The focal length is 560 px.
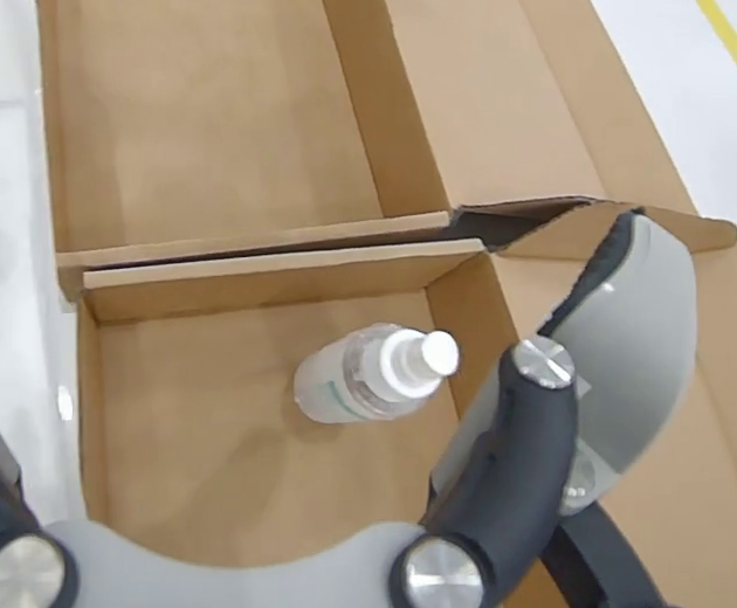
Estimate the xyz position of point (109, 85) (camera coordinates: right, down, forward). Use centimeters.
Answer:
(-17.1, -14.0, 32.8)

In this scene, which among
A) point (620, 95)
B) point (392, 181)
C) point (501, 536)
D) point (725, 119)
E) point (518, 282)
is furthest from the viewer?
point (725, 119)

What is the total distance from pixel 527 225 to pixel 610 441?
0.234 m

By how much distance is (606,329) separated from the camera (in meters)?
0.099

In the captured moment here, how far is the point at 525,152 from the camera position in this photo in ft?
1.294

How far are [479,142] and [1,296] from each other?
0.979ft

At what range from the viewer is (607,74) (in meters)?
0.490

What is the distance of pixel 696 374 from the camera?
444 mm

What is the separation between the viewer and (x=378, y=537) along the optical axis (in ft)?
0.227

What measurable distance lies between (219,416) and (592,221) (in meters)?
0.231

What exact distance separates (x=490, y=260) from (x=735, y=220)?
139.6 cm

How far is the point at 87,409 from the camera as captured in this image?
0.792ft

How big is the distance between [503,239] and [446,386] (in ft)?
0.323

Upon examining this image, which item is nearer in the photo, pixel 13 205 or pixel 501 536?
pixel 501 536

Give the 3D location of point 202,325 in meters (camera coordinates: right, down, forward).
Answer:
(-0.098, 0.014, 0.321)

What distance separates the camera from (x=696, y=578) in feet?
1.187

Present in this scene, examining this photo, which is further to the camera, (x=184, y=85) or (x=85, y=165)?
(x=184, y=85)

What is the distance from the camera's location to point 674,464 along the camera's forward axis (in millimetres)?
382

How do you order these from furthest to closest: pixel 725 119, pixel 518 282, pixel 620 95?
pixel 725 119
pixel 620 95
pixel 518 282

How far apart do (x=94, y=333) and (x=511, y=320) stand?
0.217 m

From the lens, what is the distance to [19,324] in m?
0.287

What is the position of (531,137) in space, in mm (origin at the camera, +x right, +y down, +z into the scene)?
(115, -118, 411)

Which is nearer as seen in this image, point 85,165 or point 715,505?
point 85,165
